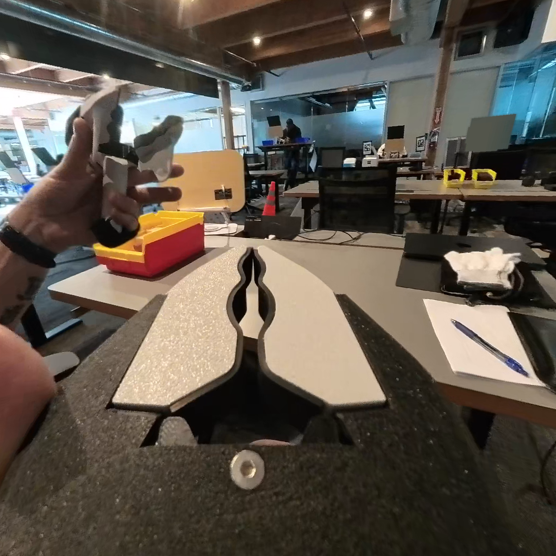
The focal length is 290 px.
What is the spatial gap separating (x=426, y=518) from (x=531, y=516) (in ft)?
4.608

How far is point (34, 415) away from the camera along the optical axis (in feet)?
0.206

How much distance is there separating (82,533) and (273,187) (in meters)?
3.780

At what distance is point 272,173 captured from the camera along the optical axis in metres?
4.837

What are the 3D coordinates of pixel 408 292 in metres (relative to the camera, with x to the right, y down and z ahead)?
(0.293, 0.028, 0.682)

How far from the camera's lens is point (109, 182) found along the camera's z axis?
0.305 meters

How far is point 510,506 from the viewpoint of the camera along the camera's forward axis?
1.023 m

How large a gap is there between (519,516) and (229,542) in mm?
1406

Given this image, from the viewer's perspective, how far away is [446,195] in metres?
1.903

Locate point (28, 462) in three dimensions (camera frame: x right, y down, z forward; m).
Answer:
(-0.047, 0.035, 0.052)

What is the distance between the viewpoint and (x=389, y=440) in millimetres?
61

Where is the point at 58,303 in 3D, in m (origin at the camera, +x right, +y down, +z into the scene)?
(-1.816, 0.201, 2.253)

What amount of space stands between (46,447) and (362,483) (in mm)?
59

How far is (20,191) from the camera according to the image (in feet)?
13.529

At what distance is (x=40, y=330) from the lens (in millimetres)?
1774

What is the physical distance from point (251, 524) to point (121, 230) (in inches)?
13.48

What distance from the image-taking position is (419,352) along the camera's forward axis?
49.3 cm
